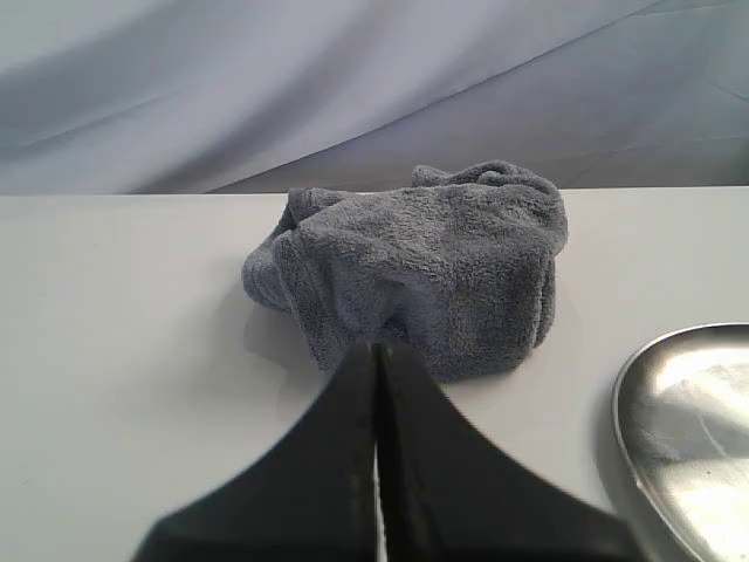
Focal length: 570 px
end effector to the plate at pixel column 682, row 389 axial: 222 mm
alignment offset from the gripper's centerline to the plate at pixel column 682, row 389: right: 200 mm and down: 142 mm
